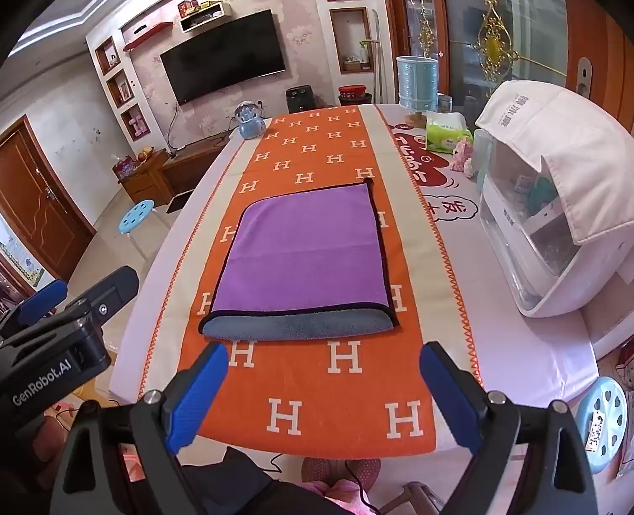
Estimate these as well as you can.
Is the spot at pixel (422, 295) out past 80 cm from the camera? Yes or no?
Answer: no
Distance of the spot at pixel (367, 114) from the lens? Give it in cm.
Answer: 87.4 cm
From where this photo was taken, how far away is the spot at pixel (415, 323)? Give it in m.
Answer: 0.328 m
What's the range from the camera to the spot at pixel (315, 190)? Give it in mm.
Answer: 562 mm
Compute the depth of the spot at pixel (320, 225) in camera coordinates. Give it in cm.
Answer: 48.3 cm
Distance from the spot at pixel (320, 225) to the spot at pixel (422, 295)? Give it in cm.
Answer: 22.9 cm
